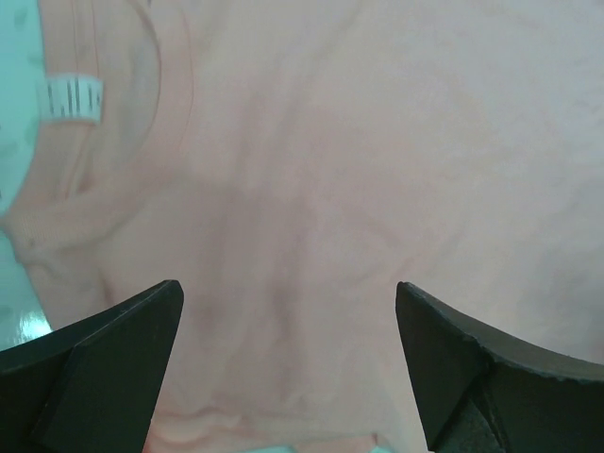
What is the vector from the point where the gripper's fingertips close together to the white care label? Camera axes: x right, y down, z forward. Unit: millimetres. (-134, -103, 68)
